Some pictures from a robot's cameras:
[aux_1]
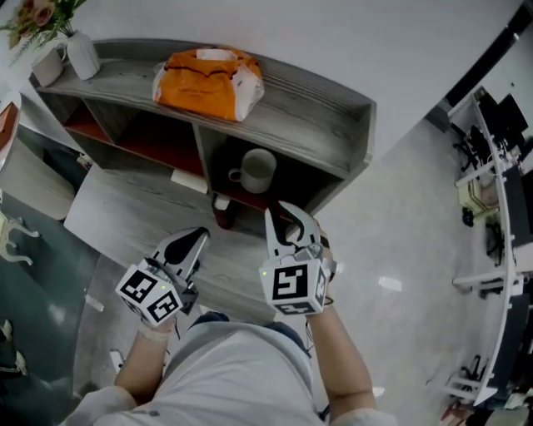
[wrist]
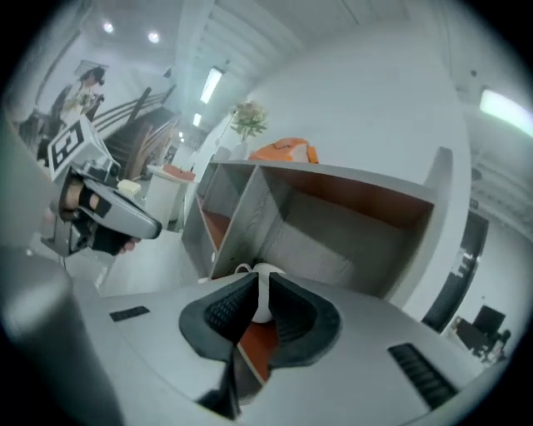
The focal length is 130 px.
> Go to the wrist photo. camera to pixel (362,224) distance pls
approx. 189 mm
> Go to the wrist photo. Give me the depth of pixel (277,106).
approx. 538 mm
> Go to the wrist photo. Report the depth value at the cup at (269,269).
approx. 228 mm
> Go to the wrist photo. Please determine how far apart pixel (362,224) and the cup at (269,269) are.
approx. 190 mm
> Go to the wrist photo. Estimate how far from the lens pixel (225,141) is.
approx. 1261 mm
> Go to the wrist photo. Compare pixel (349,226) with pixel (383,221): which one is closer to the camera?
pixel (383,221)
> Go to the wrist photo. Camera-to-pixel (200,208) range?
approx. 518 mm
